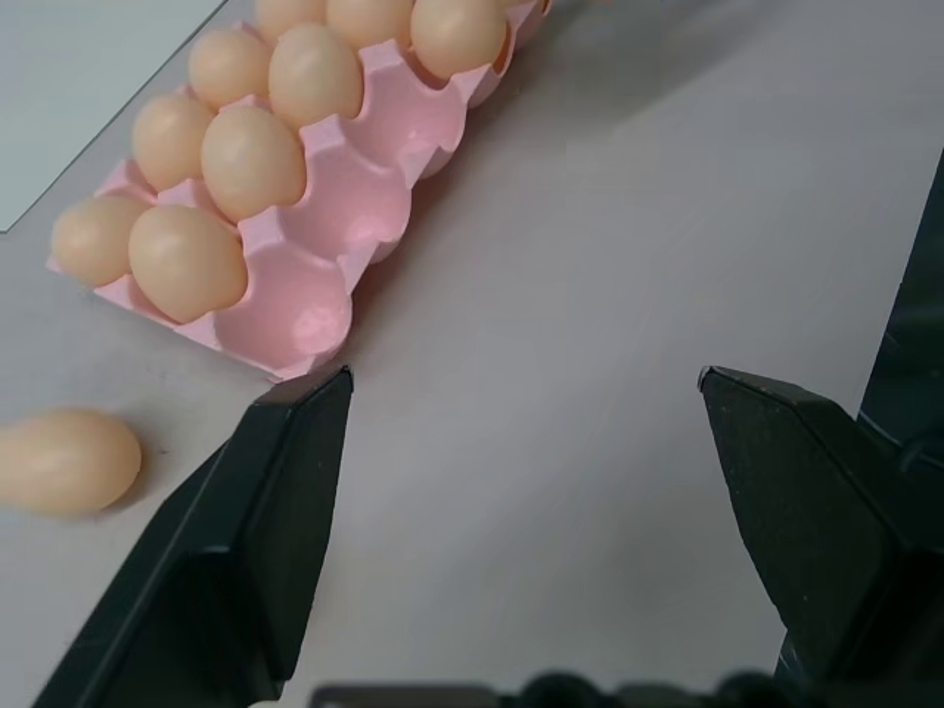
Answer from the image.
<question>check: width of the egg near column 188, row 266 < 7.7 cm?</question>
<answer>yes</answer>
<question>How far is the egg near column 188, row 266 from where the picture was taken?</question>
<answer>20.2 cm</answer>
